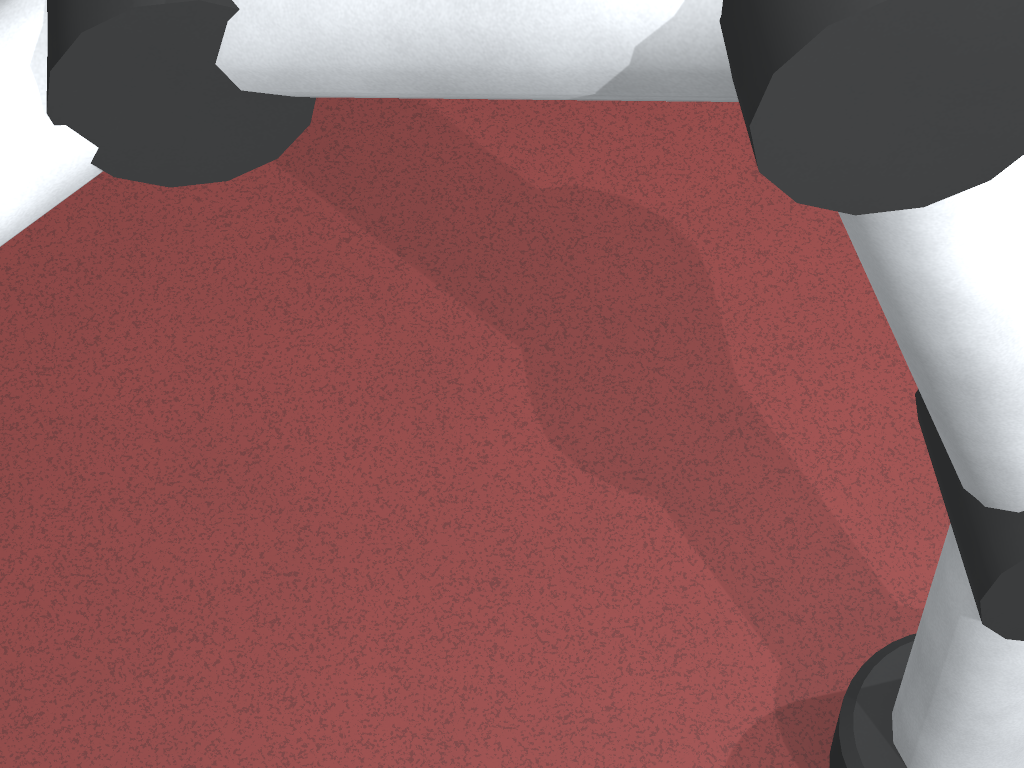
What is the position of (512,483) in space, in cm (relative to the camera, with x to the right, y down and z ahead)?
(0.0, 3.5, 77.4)

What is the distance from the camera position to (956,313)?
453 mm

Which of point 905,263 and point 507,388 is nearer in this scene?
point 905,263

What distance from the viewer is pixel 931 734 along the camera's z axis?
64.7cm

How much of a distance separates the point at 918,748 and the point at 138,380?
317 millimetres

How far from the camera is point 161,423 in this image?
790 millimetres

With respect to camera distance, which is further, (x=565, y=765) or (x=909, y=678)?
(x=565, y=765)

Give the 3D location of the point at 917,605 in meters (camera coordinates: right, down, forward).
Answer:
(0.139, 0.076, 0.745)

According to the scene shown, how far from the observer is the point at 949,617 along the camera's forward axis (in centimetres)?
59.9

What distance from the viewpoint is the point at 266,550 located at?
29.88 inches

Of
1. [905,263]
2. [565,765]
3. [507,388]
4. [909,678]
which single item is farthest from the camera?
[507,388]

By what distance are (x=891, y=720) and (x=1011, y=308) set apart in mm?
259

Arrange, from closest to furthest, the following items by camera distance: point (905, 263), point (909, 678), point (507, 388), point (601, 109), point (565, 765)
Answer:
point (905, 263), point (909, 678), point (565, 765), point (507, 388), point (601, 109)

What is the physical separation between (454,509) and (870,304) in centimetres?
17.9

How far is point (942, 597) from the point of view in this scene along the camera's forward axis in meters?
0.60

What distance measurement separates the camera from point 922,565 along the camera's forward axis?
2.473ft

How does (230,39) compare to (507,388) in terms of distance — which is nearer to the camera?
(230,39)

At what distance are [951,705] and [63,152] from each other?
30.7 cm

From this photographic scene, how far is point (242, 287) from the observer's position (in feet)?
2.71

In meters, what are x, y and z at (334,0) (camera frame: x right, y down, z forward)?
(-0.036, -0.077, 0.435)

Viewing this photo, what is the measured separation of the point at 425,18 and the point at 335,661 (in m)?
0.35

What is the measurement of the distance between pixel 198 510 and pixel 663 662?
17.3cm

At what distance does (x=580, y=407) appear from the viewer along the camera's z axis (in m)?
0.79
